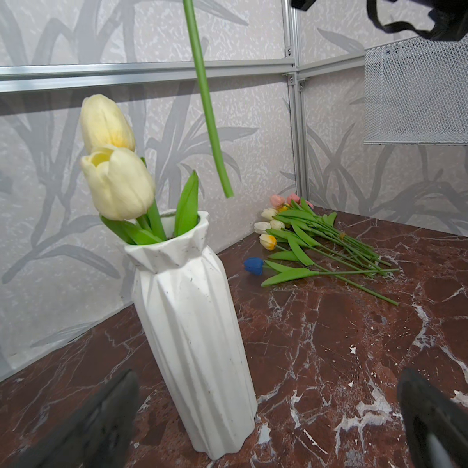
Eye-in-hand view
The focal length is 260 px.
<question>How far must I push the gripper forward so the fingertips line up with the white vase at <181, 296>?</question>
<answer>Looks like 9.9 cm.</answer>
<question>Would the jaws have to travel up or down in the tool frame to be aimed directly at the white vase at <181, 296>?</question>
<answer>It's down.</answer>
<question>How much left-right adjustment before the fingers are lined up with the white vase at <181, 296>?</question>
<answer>6.4 cm left.</answer>
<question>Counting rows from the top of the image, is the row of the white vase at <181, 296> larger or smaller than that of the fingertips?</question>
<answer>The row number is smaller for the white vase at <181, 296>.</answer>
